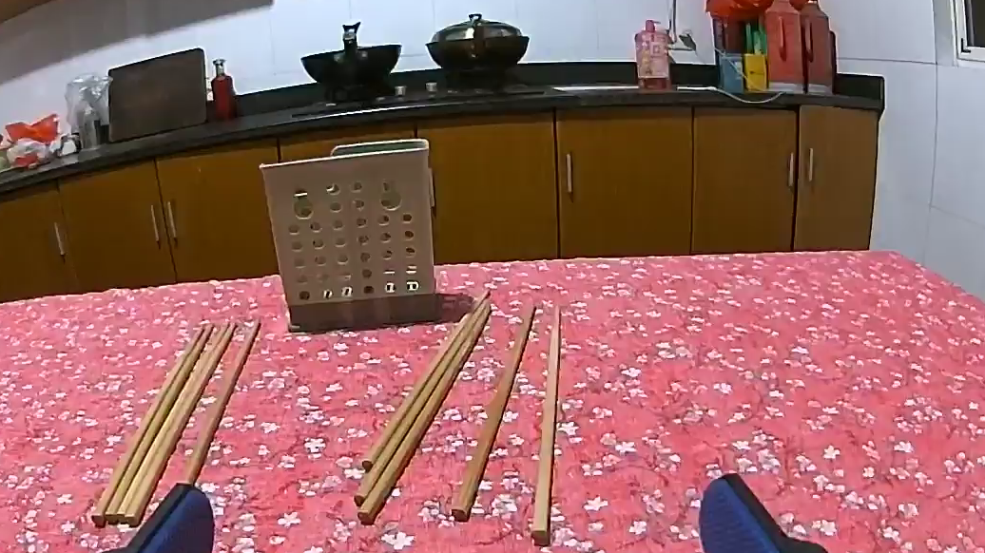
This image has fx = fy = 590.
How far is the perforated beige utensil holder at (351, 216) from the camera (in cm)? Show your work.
Real span: about 12.8 cm
Opposite edges: (275, 244), (431, 229)
Span in the image = sqrt((431 - 275)^2 + (244 - 229)^2) = 157 px
Distance = focal length * real span / span in the image = 590 * 12.8 / 157 = 48.1 cm
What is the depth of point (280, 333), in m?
0.49
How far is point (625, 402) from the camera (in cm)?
35.0
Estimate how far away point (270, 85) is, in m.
1.96
